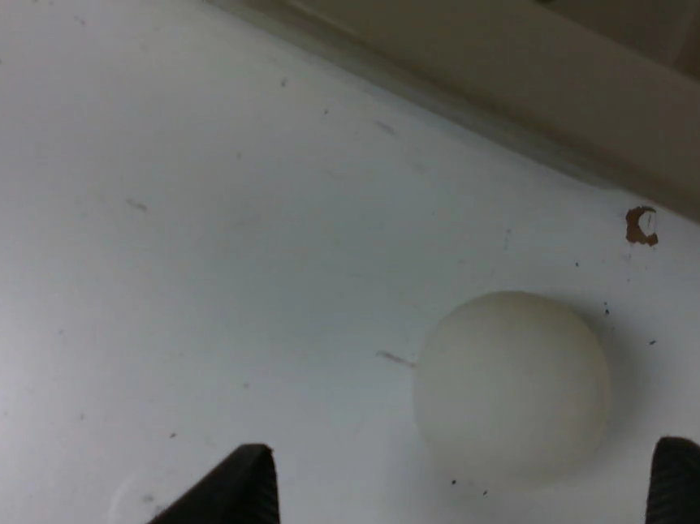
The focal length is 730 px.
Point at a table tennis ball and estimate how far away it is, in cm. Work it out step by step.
Position in the image: (512, 370)
Endpoints: (413, 389), (608, 389)
Span in the image = 608 - 413 = 195 px
Actual span: about 4.6 cm
Depth = focal length * actual span / span in the image = 730 * 4.6 / 195 = 17.2 cm
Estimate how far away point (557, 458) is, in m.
0.172
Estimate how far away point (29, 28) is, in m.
0.169
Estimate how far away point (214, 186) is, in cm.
17.0
